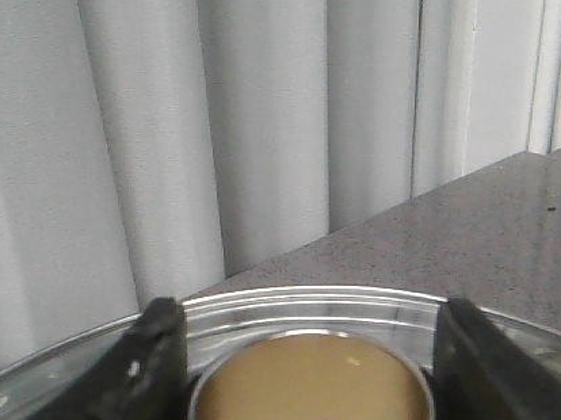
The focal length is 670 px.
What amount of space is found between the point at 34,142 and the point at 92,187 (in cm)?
5.0

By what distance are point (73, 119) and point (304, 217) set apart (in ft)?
0.79

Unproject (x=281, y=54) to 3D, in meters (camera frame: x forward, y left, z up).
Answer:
(0.525, -0.001, 0.123)

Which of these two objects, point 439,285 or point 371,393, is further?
point 439,285

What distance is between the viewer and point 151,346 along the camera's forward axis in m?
0.09

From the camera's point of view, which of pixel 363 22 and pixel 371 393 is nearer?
pixel 371 393

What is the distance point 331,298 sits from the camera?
0.24 m

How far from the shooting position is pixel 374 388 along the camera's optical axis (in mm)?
82

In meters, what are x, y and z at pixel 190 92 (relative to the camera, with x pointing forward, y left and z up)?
(0.463, 0.062, 0.081)

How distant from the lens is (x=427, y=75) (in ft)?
2.11

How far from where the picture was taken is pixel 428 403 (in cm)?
9.4

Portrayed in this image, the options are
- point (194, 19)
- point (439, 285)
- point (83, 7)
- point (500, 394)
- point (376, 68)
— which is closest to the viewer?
point (500, 394)

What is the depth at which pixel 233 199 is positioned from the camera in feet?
1.87

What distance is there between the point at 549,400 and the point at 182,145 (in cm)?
41.8

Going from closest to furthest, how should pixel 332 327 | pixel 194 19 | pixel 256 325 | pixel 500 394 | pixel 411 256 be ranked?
pixel 500 394, pixel 332 327, pixel 256 325, pixel 194 19, pixel 411 256

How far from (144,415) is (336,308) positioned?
147mm

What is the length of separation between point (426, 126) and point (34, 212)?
39.5 cm

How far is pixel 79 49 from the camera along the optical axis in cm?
40.0

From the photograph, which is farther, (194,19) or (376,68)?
(376,68)

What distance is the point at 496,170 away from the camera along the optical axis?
71.1 cm

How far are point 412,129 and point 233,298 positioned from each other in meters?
0.46

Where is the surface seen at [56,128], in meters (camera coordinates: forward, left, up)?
(0.405, 0.133, 0.049)

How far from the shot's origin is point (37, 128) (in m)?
0.40
